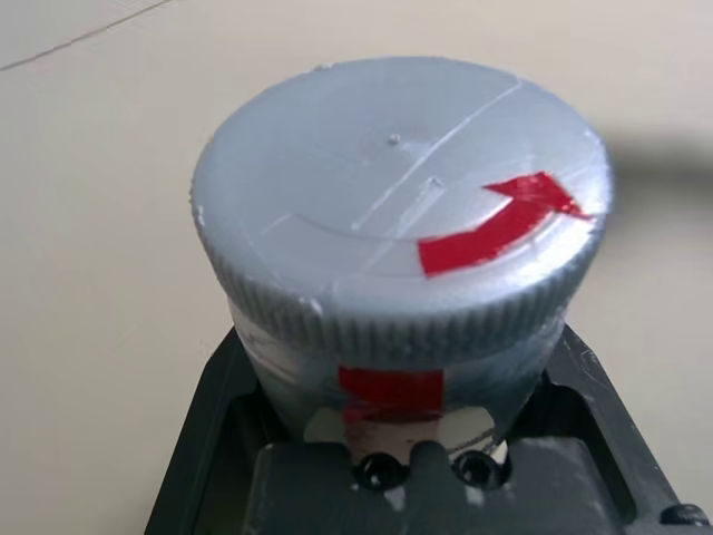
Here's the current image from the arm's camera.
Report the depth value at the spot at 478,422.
Around 7.0 centimeters.

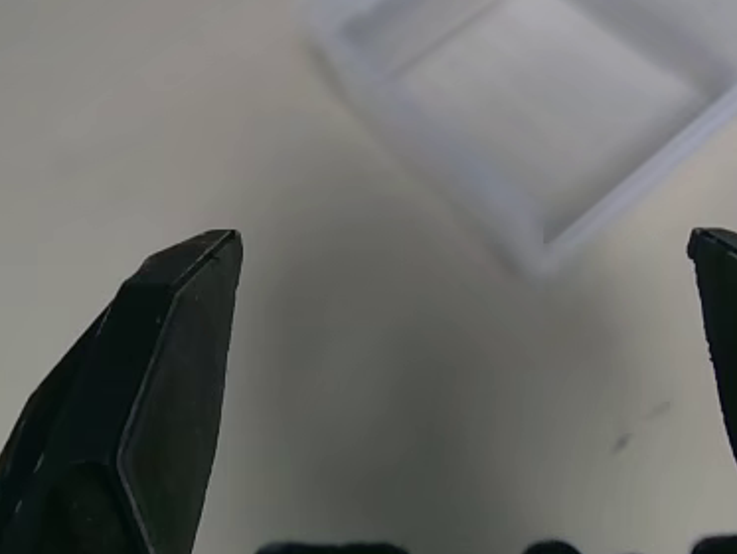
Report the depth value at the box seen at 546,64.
Around 21.6 centimeters.

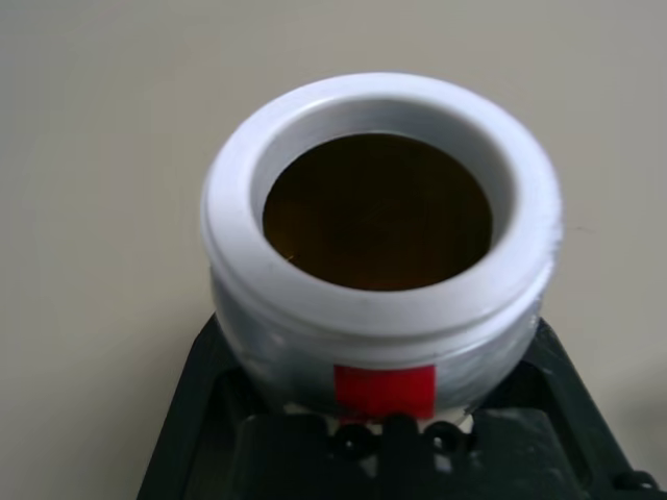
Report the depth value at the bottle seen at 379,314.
Around 6.0 centimeters.

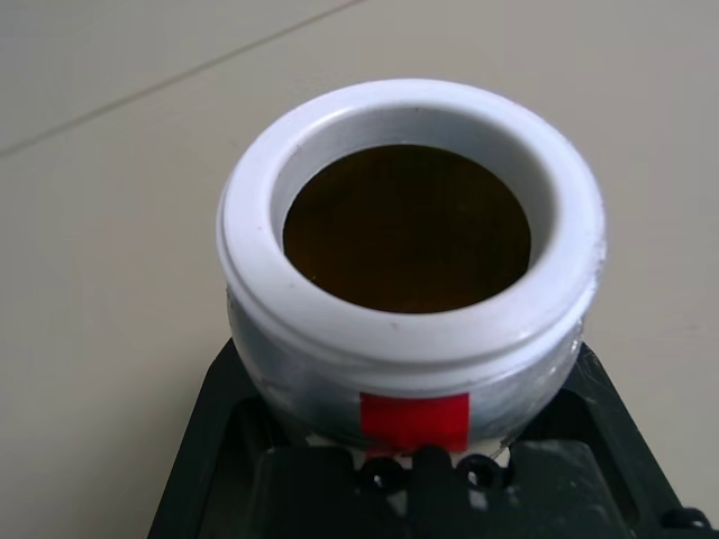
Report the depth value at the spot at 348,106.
Around 7.9 centimeters.

